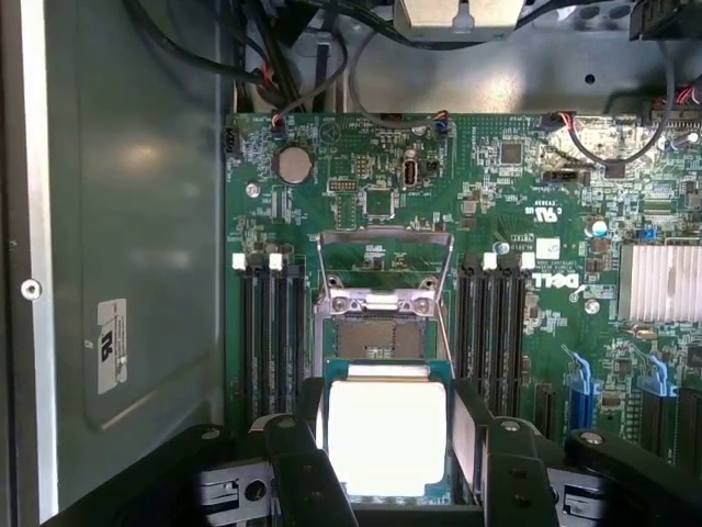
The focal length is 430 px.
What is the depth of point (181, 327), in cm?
20.1
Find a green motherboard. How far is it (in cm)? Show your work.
Location: (542, 225)
Opposite edges: (226, 289), (623, 295)
Span in the image = sqrt((623 - 226)^2 + (295 - 289)^2) = 397 px
Real span: about 22.6 cm
Distance = focal length * real span / span in the image = 430 * 22.6 / 397 = 24.5 cm
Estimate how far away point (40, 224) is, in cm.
10.0
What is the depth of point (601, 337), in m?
0.24
